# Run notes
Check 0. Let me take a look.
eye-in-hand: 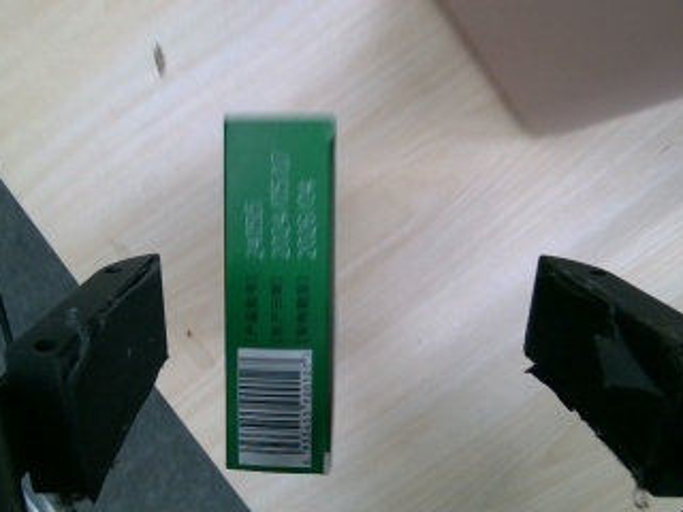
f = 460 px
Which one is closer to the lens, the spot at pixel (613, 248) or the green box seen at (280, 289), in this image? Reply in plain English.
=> Looks like the green box seen at (280, 289).
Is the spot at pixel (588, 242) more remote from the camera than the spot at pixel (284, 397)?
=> Yes
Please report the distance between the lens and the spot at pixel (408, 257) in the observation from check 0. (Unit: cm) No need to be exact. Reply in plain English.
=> 26 cm from the camera.
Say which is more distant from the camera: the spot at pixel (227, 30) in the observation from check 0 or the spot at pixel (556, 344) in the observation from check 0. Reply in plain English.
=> The spot at pixel (227, 30) in the observation from check 0 is deeper.
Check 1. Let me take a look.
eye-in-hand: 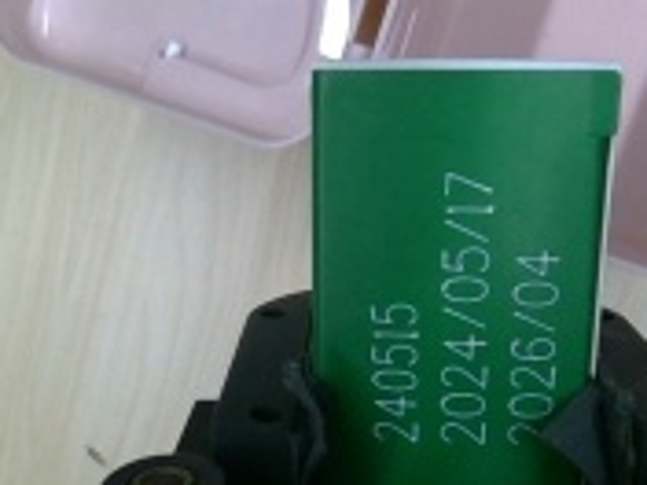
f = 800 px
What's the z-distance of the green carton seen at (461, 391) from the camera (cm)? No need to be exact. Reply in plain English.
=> It's about 8 cm away.
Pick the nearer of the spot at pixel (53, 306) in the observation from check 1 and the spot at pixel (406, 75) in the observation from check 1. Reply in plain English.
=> The spot at pixel (406, 75) in the observation from check 1 is closer.
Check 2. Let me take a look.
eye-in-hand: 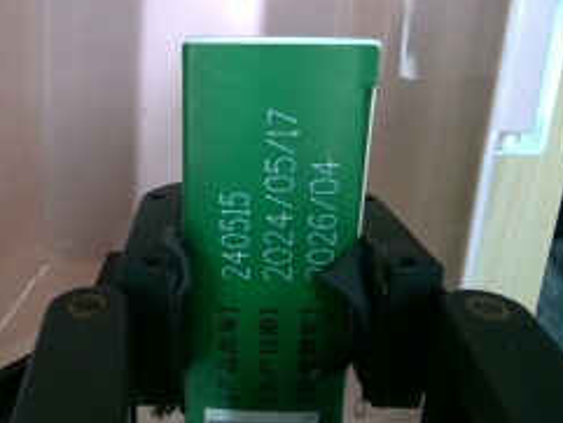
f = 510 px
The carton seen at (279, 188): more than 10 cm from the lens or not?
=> No
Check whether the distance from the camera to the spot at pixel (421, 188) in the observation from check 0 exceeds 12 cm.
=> Yes
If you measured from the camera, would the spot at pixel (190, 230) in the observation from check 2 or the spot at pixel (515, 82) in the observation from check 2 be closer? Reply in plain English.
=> The spot at pixel (190, 230) in the observation from check 2, it seems.
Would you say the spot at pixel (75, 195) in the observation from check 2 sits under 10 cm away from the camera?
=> No
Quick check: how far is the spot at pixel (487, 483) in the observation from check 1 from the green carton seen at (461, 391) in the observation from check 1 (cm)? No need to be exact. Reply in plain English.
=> Roughly 1 cm.
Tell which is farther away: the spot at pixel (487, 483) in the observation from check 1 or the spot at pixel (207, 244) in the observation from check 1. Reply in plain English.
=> Looks like the spot at pixel (207, 244) in the observation from check 1.
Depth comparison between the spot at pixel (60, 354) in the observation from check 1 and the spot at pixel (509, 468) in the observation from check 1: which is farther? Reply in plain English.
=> It would be the spot at pixel (60, 354) in the observation from check 1.
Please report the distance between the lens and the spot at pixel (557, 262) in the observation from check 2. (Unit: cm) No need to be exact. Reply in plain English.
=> The camera is 33 cm from the spot at pixel (557, 262) in the observation from check 2.
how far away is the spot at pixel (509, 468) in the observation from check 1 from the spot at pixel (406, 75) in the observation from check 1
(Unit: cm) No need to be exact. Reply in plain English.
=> Around 4 cm, point to point.
